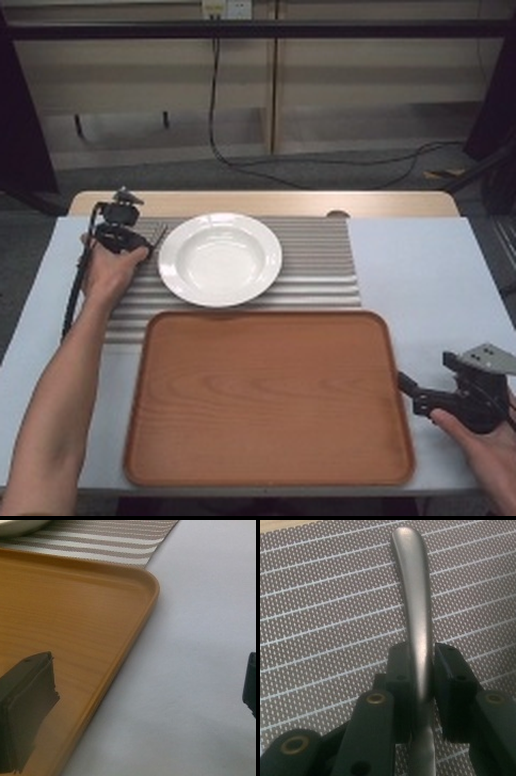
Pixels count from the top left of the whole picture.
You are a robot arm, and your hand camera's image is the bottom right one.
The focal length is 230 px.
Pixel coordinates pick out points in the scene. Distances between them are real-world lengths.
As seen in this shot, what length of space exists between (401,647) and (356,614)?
1.34 inches

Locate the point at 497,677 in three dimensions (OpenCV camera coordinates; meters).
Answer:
(0.054, 0.014, 0.110)

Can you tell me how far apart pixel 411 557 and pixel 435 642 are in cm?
4.3

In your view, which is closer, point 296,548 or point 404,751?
point 404,751

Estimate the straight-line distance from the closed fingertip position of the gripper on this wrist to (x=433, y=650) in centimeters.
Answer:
1.9

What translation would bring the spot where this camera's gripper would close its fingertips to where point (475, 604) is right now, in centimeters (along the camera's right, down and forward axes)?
(3.1, -3.0, 0.7)

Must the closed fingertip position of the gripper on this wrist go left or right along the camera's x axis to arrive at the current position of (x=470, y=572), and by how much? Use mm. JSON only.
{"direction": "right", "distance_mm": 30}

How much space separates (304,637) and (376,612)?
3.7 cm

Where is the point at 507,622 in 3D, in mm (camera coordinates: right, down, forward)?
(62, -13, 118)

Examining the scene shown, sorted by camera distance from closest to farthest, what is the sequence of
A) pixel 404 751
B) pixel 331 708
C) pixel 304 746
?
pixel 304 746 → pixel 404 751 → pixel 331 708

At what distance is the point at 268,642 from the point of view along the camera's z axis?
112 mm

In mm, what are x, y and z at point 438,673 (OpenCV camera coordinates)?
(19, 9, 86)

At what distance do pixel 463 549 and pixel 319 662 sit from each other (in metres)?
0.098

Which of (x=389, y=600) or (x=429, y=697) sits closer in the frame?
(x=429, y=697)

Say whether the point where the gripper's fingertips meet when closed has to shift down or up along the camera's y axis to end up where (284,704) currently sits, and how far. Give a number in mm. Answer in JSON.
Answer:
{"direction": "down", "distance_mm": 18}

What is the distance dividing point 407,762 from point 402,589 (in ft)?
0.242

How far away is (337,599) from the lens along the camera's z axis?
0.118 metres

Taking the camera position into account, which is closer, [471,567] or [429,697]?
[429,697]

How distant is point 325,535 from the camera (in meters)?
0.127

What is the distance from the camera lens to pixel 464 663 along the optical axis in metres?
0.081

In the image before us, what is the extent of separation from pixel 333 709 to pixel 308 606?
0.051 meters

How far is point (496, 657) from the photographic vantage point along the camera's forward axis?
0.113 metres

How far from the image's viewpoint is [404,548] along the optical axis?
0.111 meters

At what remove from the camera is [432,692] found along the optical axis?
9.0 cm

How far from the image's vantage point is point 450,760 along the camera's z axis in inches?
3.34

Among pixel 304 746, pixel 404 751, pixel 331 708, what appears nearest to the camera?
pixel 304 746

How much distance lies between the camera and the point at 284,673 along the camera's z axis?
109 millimetres
